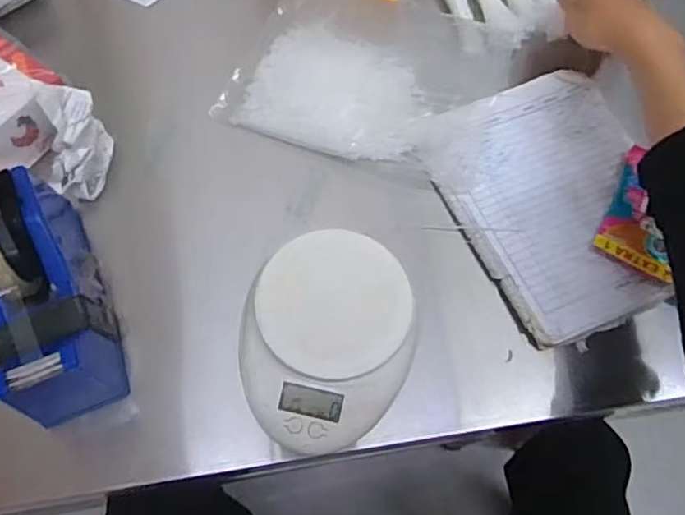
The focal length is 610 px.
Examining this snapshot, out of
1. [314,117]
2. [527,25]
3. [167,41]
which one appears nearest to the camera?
[314,117]

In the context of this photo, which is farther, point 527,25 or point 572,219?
point 527,25

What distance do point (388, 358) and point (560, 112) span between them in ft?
0.871

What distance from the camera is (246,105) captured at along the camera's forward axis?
503mm

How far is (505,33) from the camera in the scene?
547 millimetres

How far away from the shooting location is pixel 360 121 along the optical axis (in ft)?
1.607

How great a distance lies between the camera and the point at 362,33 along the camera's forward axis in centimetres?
54.9

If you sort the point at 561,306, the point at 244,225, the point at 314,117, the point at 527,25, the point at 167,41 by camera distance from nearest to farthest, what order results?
the point at 561,306
the point at 314,117
the point at 527,25
the point at 167,41
the point at 244,225

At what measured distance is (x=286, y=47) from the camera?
1.746 feet

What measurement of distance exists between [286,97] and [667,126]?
0.280 meters

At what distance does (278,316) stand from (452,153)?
19.8 cm

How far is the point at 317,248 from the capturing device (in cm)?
42.7

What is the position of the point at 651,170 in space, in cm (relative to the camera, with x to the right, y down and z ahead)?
(20.2, -5.7, 40.1)

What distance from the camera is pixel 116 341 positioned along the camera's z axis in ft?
1.389

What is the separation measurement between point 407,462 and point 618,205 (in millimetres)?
818

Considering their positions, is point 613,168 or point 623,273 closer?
point 623,273

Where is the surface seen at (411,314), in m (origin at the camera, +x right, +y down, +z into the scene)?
(0.047, 0.039, 0.417)

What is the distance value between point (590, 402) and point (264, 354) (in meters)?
0.318

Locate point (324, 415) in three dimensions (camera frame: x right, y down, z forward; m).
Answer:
(-0.012, 0.105, 0.405)

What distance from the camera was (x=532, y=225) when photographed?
0.474 metres

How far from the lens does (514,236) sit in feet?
1.542

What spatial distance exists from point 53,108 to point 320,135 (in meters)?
0.200

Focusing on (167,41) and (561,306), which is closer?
(561,306)
